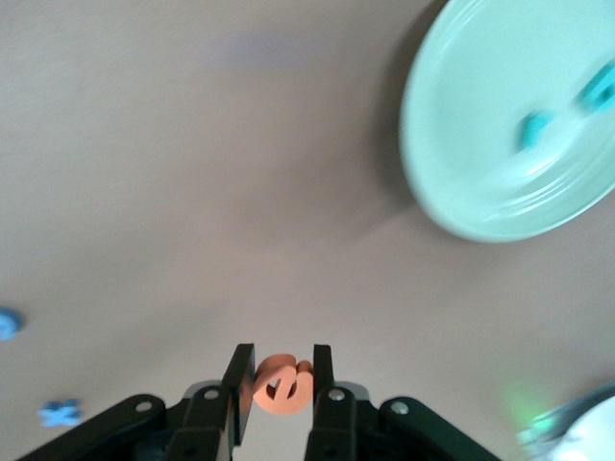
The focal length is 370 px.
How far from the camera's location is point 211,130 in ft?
0.780

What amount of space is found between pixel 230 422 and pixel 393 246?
0.703 ft

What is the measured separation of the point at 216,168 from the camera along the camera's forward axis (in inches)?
9.84

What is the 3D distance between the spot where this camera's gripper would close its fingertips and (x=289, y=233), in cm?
13.2

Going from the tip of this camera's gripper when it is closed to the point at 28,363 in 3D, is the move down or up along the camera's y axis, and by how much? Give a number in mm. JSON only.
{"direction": "down", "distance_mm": 46}

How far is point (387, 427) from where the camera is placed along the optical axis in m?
0.105

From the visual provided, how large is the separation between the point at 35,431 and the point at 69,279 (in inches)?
6.69

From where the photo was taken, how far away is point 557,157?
0.285 meters

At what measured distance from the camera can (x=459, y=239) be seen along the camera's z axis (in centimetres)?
31.2

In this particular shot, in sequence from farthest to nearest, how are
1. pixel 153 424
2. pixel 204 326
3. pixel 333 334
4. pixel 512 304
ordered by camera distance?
pixel 512 304, pixel 333 334, pixel 204 326, pixel 153 424

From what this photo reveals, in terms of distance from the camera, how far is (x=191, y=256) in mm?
277

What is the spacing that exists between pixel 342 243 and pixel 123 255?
163 mm

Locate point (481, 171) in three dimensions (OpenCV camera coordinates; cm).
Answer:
(13.0, -4.6, 27.9)

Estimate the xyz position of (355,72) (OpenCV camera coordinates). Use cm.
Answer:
(2.9, -10.2, 23.6)

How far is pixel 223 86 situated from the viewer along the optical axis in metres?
0.227

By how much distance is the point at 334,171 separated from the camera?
0.868 feet

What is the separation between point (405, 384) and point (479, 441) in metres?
0.176

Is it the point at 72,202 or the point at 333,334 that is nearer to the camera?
the point at 72,202

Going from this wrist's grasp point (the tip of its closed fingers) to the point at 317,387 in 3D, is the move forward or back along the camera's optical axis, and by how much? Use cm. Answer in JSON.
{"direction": "back", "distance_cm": 3.9}

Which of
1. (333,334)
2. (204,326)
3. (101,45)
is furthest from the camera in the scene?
(333,334)

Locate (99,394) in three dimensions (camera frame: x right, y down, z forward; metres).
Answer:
(-0.184, 0.142, 0.321)

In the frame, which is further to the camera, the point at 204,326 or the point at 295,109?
the point at 204,326

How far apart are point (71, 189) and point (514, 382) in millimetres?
474

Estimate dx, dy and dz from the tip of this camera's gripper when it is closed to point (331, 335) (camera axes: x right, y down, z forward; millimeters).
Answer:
(30, 34, 174)

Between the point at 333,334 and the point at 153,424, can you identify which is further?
the point at 333,334

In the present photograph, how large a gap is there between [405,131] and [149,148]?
16.6cm

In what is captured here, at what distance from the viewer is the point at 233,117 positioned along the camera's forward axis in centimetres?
23.7
